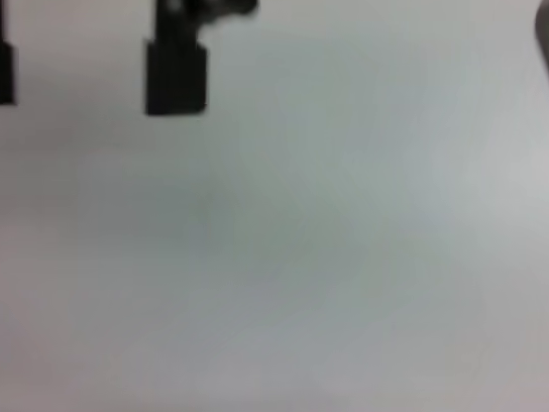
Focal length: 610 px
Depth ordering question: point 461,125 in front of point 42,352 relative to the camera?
no
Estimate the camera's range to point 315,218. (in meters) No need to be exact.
0.30
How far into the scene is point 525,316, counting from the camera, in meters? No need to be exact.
0.28
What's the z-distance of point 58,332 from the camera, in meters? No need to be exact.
0.27
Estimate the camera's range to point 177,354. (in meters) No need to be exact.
0.27
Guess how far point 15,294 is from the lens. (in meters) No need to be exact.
0.28
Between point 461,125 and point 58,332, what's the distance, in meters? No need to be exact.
0.22
